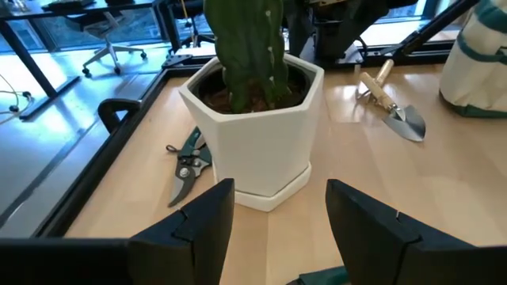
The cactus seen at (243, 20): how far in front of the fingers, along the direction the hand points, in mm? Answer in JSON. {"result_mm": 128}
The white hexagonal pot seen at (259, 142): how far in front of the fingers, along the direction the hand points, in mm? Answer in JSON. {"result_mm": 123}
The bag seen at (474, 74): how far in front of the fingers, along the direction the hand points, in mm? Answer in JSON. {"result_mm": 262}
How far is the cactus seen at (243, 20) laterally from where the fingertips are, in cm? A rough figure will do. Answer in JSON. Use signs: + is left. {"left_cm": 2}
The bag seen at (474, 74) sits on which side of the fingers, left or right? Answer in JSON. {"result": "right"}
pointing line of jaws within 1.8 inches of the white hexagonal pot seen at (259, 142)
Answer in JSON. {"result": true}
